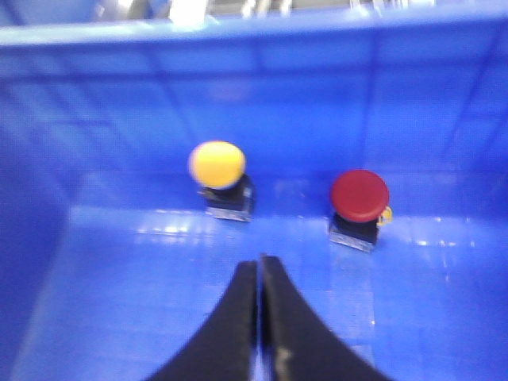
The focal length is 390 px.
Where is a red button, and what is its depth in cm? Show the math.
Position in the image: (359, 194)
Edge pixels: (330, 196), (388, 196)
Size in the image = 388 - 330 = 58 px
Physical size ≈ 3.8 cm
Distance = focal length * physical size / size in the image = 390 * 3.8 / 58 = 25.6 cm
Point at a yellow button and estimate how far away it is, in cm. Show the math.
Position in the image: (216, 162)
Edge pixels: (216, 140), (216, 188)
Size in the image = 188 - 140 = 48 px
Physical size ≈ 3.7 cm
Distance = focal length * physical size / size in the image = 390 * 3.7 / 48 = 30.1 cm
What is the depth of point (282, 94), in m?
0.27
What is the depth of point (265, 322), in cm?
9.1
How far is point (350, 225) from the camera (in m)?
0.29
